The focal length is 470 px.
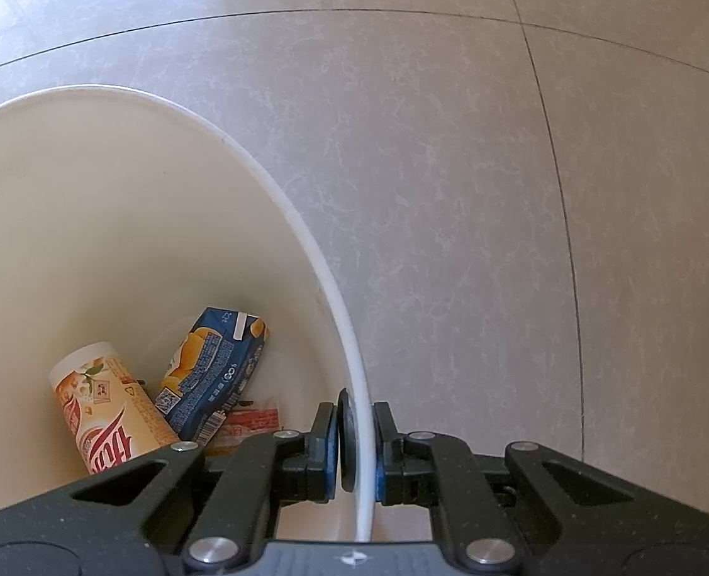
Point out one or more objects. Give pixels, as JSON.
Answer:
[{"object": "blue carton", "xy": [212, 375]}, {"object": "cup", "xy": [109, 407]}, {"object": "white bin", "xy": [55, 227]}]

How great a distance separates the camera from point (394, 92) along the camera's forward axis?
0.428 m

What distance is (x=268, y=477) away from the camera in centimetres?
7.9

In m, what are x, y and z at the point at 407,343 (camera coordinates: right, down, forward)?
(0.044, 0.047, 0.385)

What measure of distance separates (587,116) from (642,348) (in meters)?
0.248

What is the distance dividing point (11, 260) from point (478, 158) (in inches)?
15.11

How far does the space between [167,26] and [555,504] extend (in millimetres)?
567

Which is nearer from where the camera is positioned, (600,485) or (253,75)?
(600,485)

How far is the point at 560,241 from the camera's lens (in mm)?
402

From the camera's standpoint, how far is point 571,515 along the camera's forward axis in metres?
0.061

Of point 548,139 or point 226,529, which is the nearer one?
point 226,529

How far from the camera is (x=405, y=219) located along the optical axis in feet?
1.327

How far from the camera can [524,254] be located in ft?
1.311

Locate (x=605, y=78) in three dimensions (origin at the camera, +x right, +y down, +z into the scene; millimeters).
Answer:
(285, -245, 438)

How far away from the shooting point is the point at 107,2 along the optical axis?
1.493 feet

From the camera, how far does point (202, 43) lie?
17.31 inches

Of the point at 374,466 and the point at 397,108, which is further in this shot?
the point at 397,108

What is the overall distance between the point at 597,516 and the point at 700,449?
46.5 centimetres
